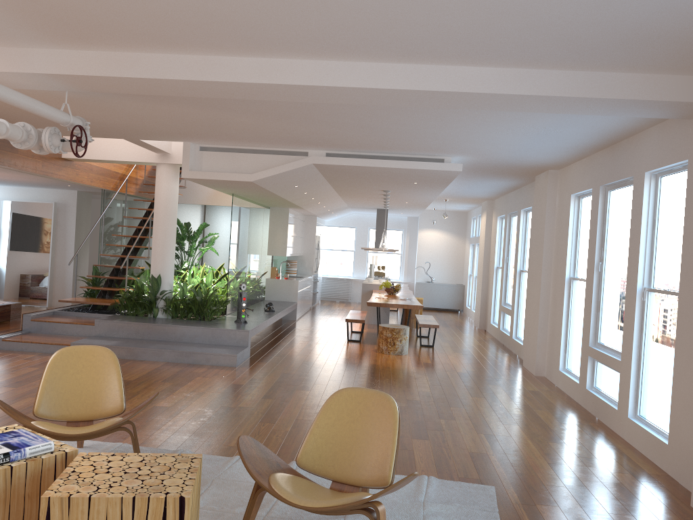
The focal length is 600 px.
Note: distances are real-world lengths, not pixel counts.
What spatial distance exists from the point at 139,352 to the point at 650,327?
563 centimetres

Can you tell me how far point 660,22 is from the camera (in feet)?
10.3

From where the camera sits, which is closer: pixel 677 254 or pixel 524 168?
pixel 677 254

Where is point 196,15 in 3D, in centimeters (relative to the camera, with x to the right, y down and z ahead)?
(-86, -140, 343)

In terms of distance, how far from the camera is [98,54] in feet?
13.8

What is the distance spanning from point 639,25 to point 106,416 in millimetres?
3971

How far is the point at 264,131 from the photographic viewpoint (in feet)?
20.8

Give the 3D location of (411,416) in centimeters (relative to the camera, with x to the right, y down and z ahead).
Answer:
(60, 145, 559)

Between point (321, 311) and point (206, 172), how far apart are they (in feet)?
23.7

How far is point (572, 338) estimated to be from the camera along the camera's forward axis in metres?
7.09

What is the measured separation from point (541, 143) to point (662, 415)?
2808 millimetres

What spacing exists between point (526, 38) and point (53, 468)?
332cm

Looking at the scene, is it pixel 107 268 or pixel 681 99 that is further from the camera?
pixel 107 268

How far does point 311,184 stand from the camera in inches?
355

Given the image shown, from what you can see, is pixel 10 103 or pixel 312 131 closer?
pixel 10 103

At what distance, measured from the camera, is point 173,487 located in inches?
95.4

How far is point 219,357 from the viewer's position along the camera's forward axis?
24.0 feet

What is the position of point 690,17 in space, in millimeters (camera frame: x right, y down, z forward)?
(1751, -1231, 3054)

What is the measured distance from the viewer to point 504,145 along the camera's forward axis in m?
6.32

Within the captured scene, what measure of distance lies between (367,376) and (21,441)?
15.9 ft

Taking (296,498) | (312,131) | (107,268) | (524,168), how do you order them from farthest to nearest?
1. (107,268)
2. (524,168)
3. (312,131)
4. (296,498)

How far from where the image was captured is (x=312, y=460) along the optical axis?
3.23 metres

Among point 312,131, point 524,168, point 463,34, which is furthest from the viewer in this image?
point 524,168
